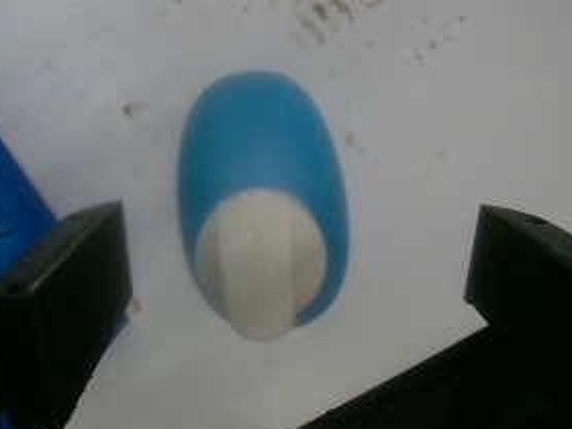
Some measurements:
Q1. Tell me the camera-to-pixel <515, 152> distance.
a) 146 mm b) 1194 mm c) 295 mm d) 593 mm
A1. c

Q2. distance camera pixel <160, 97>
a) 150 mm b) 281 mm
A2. b

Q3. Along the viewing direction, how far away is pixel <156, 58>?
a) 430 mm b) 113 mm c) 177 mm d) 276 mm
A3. d

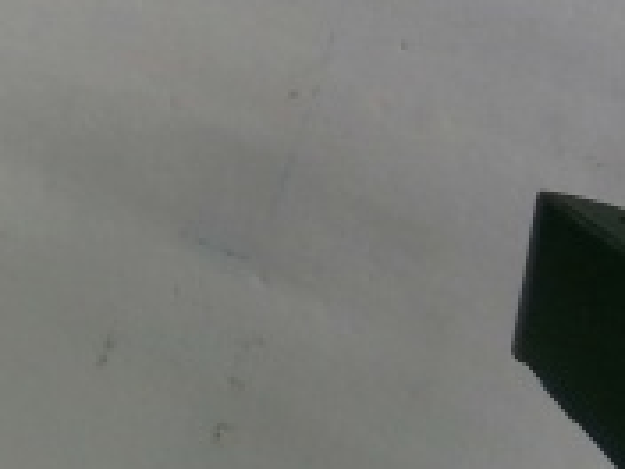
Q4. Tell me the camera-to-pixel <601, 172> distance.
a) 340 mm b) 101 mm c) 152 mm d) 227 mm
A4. c

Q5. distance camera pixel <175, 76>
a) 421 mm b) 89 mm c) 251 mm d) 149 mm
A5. d

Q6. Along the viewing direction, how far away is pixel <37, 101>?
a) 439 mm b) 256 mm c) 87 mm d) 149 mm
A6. d

